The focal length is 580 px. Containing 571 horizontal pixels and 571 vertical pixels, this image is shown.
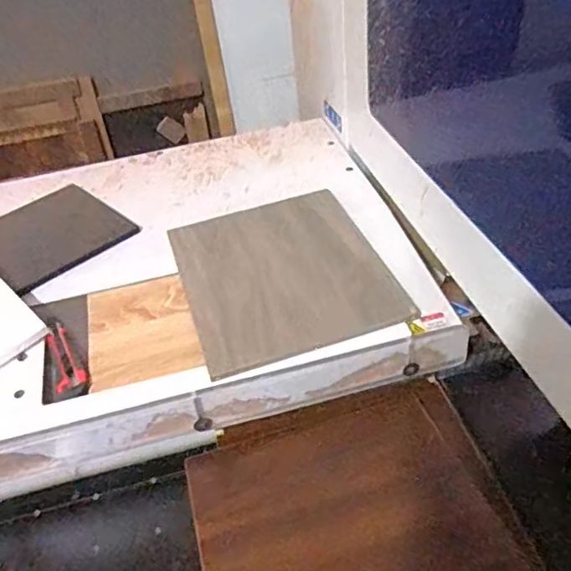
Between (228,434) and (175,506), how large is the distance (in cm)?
12.2

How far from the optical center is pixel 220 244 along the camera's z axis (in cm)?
94.7

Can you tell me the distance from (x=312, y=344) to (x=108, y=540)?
0.368 meters

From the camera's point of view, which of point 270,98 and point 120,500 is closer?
point 120,500

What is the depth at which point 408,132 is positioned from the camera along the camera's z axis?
91.6 cm

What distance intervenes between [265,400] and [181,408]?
113 millimetres

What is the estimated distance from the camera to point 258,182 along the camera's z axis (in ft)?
3.637

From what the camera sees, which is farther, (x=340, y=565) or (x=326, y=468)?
(x=326, y=468)

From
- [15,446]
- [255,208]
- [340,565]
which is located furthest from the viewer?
[255,208]

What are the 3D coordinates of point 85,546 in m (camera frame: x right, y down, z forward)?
(-0.258, 0.337, 0.750)

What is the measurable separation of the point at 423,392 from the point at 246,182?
518mm

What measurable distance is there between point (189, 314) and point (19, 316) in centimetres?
25.2

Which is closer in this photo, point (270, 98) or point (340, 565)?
point (340, 565)

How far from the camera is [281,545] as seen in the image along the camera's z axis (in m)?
0.688

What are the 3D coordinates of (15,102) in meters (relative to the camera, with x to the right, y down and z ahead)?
(-0.888, -0.601, 1.908)

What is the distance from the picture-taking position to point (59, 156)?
1998 millimetres

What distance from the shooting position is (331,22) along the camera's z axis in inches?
42.62

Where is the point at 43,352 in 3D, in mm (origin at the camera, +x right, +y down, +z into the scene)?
(-344, 96, 823)

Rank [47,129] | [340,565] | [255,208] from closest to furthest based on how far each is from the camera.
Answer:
[340,565], [255,208], [47,129]

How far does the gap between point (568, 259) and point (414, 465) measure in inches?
14.82

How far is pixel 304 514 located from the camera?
0.717 meters

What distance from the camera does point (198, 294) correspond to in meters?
0.858

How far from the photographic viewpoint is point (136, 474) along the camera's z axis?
0.814 metres
